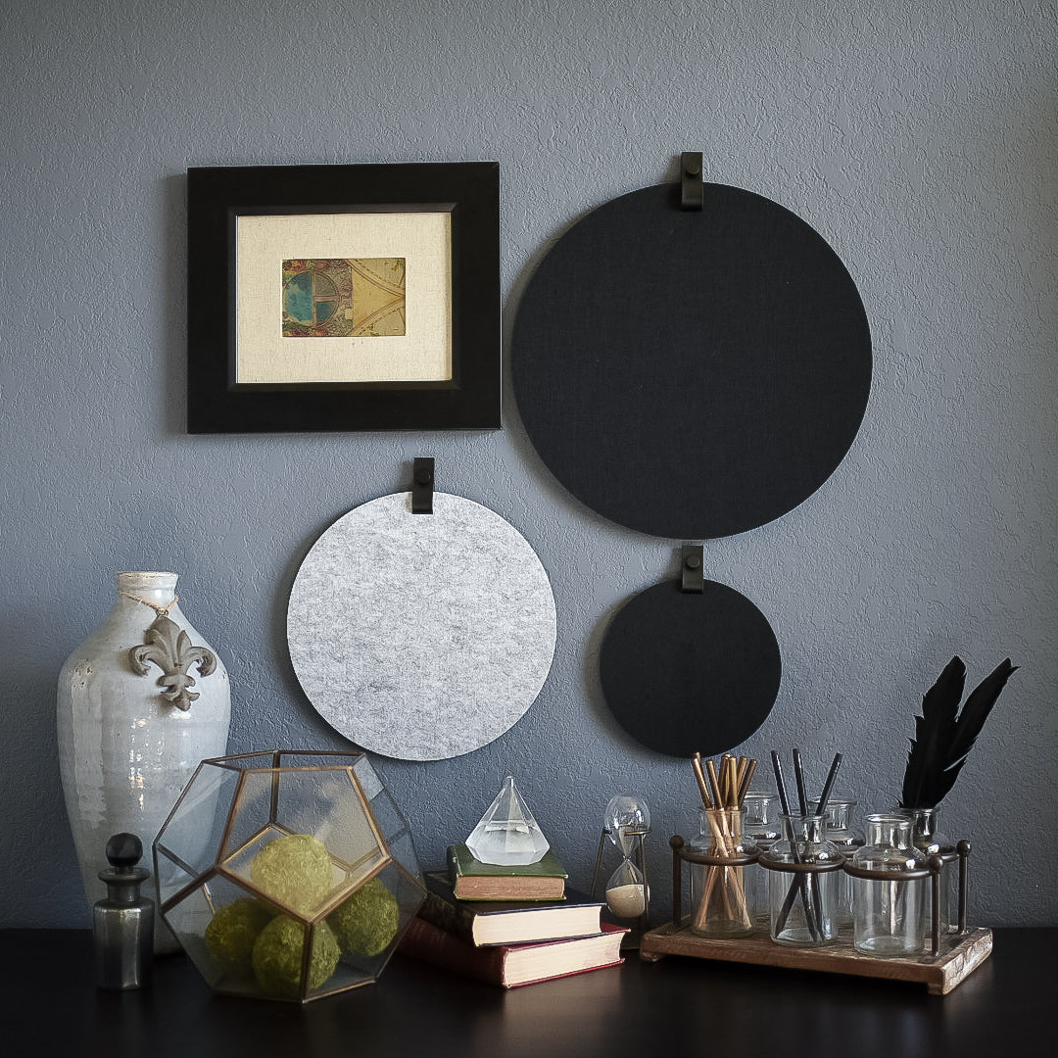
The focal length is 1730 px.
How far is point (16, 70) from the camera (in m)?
2.018
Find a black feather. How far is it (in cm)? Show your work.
Location: (947, 732)
Opposite edges: (909, 807), (1007, 658)
Apparent size = √((1007 - 909)² + (807 - 658)²) = 178 px
True size ≈ 18.7 cm
Distance = focal length × true size / apparent size = 1730 × 18.7 / 178 = 181.7 cm
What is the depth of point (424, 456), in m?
1.982
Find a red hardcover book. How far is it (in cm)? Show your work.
Location: (513, 955)
Opposite edges: (397, 949), (623, 960)
Apparent size = √((623 - 397)² + (960 - 949)²) = 226 px
True size ≈ 22.5 cm
Distance = focal length × true size / apparent size = 1730 × 22.5 / 226 = 172.2 cm
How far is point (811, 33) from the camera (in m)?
1.985
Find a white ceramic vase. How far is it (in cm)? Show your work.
Location: (135, 722)
Opposite edges: (97, 899), (161, 572)
Apparent size = √((161 - 97)² + (899 - 572)²) = 333 px
True size ≈ 34.8 cm
Distance = focal length × true size / apparent size = 1730 × 34.8 / 333 = 180.8 cm
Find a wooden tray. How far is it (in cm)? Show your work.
Location: (827, 957)
Opposite edges: (639, 944), (979, 964)
Apparent size = √((979 - 639)² + (964 - 944)²) = 341 px
True size ≈ 33.6 cm
Distance = focal length × true size / apparent size = 1730 × 33.6 / 341 = 170.5 cm
